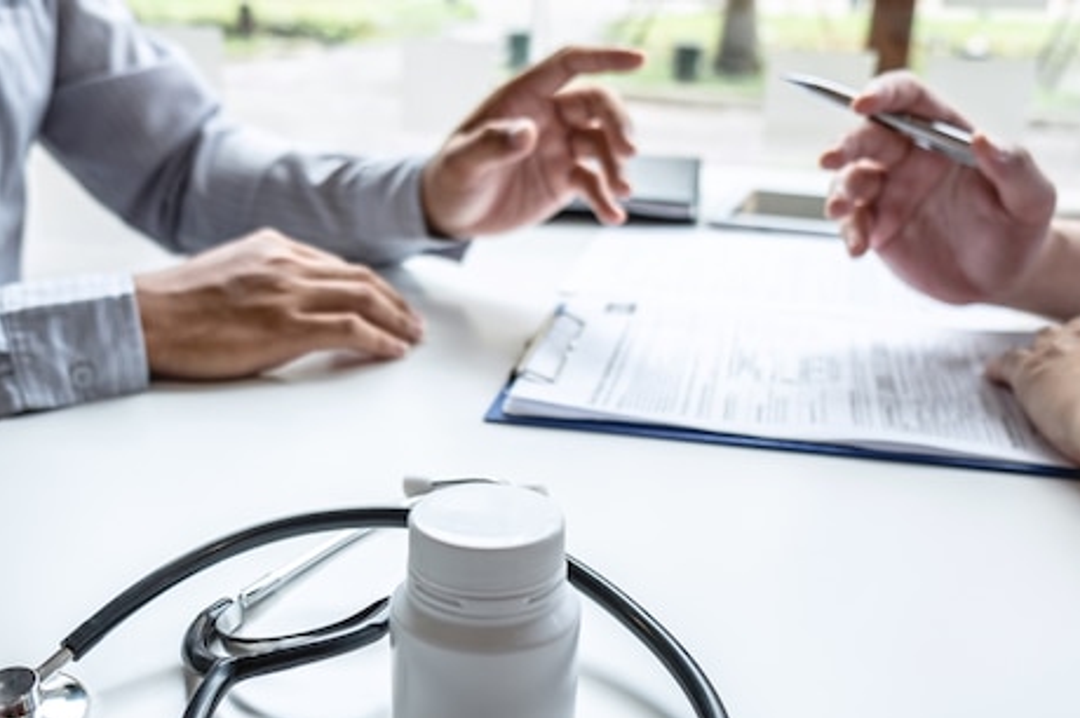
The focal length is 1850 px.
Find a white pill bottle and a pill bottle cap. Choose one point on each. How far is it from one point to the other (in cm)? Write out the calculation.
White pill bottle: at (484, 646), depth ≈ 49.8 cm
Pill bottle cap: at (487, 540), depth ≈ 49.6 cm
Gap in the image plane ≈ 2.8 cm
Depth gap = 49.8 - 49.6 = 0.2 cm
Total distance = √(gap in the image plane² + depth gap²) = √(2.8² + 0.2²) = 2.8 cm
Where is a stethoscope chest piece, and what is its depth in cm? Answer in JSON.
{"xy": [10, 714], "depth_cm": 54.8}
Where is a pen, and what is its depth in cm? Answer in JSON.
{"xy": [900, 120], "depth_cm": 91.6}
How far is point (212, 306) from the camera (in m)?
0.830
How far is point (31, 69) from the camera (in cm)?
101.8
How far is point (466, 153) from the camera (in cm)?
94.4
